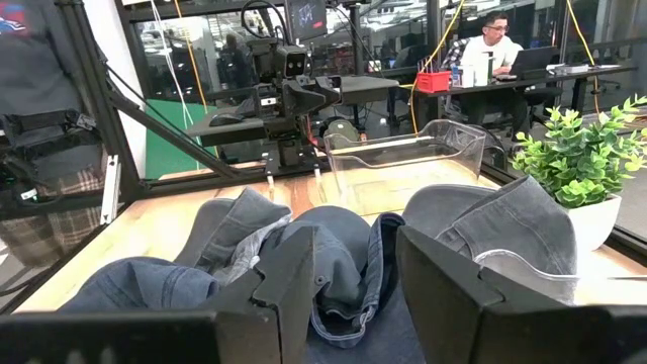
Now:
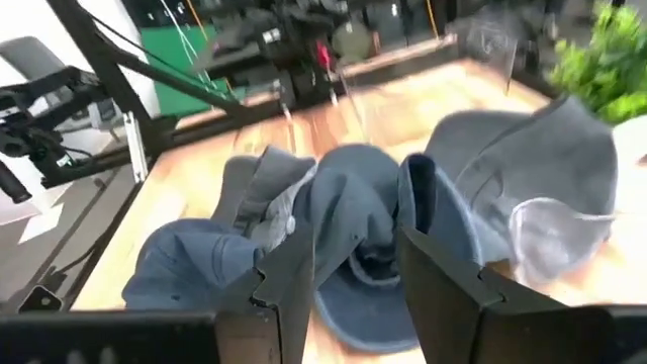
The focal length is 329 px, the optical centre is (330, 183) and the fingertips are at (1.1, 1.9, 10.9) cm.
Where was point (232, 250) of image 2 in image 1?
[186, 281]
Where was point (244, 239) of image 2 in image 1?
[202, 272]
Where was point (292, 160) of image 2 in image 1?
[268, 205]
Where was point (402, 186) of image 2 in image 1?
[373, 242]
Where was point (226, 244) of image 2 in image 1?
[182, 274]
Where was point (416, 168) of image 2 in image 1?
[387, 229]
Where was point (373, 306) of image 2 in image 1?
[326, 363]
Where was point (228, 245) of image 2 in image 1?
[184, 275]
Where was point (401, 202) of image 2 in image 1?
[370, 259]
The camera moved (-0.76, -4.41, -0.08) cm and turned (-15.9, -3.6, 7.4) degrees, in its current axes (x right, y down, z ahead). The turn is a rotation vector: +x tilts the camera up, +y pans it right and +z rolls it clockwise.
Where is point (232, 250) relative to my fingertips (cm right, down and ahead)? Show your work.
In image 1: (186, 281)
Lens distortion: small
With the camera's turn undone = (186, 281) rotated by (15.9, 3.6, -7.4) degrees = (223, 201)
Disparity in y = 201 - 250 = -49 px
Pixels from centre = 201 - 183 = 18 px
Depth = (focal length × move down - pixels from centre × move ahead) / disparity = (329 × (-4.41) - 18 × (-0.08)) / (-49) = (-1450.89 - (-1.44)) / (-49) = -1449.45 / (-49) = 29.6 cm
Right of the camera = (x - centre x) × depth / focal length = (232 - 330) × 29.6 / 329 = -8.8 cm
Down from the camera = (y - centre y) × depth / focal length = (250 - 183) × 29.6 / 329 = 6.0 cm
From the fingertips = (right, down, depth) - fingertips = (-8.8, 6.0, 29.6) - (1.1, 1.9, 10.9) = (-9.9, 4.1, 18.7) cm
Between the fingers? no
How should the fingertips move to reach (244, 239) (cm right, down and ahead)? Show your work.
In image 1: (202, 272)
Lens distortion: small
With the camera's turn undone = (202, 272) rotated by (15.9, 3.6, -7.4) degrees = (236, 191)
Disparity in y = 191 - 239 = -48 px
Pixels from centre = 191 - 183 = 8 px
Depth = (focal length × move down - pixels from centre × move ahead) / disparity = (329 × (-4.41) - 8 × (-0.08)) / (-48) = (-1450.89 - (-0.64)) / (-48) = -1450.25 / (-48) = 30.2 cm
Right of the camera = (x - centre x) × depth / focal length = (244 - 330) × 30.2 / 329 = -7.9 cm
Down from the camera = (y - centre y) × depth / focal length = (239 - 183) × 30.2 / 329 = 5.1 cm
From the fingertips = (right, down, depth) - fingertips = (-7.9, 5.1, 30.2) - (1.1, 1.9, 10.9) = (-9.0, 3.2, 19.3) cm
Between the fingers? no
